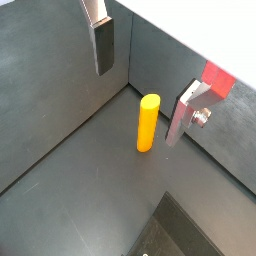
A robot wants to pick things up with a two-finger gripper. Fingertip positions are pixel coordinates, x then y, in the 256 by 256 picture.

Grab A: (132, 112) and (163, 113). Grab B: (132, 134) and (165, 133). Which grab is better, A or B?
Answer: A

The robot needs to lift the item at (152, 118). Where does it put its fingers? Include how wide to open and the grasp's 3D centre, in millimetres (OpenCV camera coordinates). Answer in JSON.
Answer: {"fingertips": [[126, 120], [168, 114]], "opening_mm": 77, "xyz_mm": [40, -16, 276]}

